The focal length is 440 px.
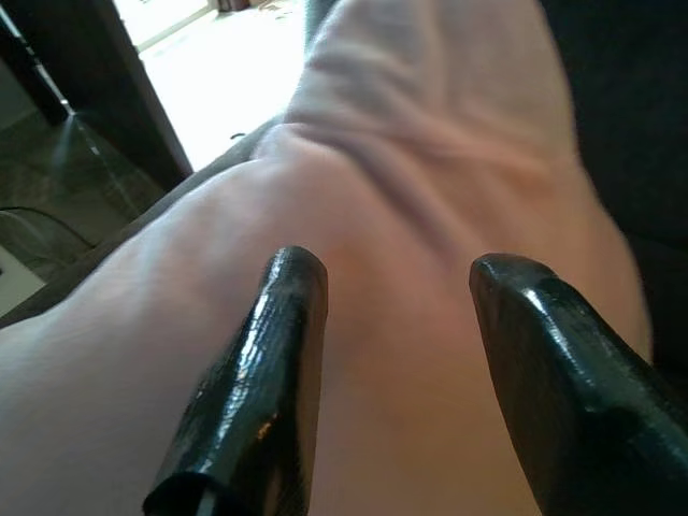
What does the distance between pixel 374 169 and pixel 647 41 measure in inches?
10.80

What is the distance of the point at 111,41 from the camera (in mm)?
839

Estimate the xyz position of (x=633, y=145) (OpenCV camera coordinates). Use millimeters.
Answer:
(226, -81, 334)

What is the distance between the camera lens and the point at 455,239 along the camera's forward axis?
16.2 centimetres

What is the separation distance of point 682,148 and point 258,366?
1.249 feet

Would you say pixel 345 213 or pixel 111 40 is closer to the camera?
pixel 345 213

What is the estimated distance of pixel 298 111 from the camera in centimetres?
19.1

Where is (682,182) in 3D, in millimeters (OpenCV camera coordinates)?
(260, -52, 329)

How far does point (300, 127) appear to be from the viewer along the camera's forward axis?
7.32 inches

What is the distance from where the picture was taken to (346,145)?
175 millimetres

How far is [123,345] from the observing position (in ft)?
0.393

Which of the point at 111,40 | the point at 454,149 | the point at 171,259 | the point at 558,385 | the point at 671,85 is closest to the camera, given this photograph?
the point at 558,385

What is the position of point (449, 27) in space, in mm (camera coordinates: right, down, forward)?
(46, -95, 183)

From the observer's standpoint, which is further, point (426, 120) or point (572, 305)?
point (426, 120)

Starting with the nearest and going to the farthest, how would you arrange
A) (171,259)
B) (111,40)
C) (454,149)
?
(171,259) → (454,149) → (111,40)

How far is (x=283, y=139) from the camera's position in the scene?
186mm

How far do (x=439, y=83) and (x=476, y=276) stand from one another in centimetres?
11.2

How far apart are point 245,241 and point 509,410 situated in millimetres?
92

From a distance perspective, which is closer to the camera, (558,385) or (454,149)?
(558,385)

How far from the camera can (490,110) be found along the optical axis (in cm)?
18.6

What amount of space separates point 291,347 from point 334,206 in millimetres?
98

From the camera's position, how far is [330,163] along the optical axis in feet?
0.555
